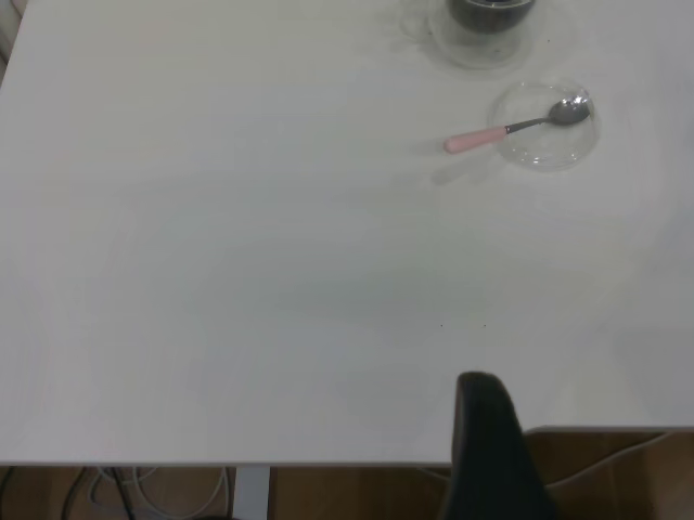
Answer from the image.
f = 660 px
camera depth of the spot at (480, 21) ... 21 inches
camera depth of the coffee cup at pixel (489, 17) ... 21 inches
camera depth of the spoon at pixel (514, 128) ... 22 inches
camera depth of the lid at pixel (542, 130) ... 22 inches
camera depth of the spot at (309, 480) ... 43 inches
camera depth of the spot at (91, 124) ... 22 inches
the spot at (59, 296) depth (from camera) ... 20 inches
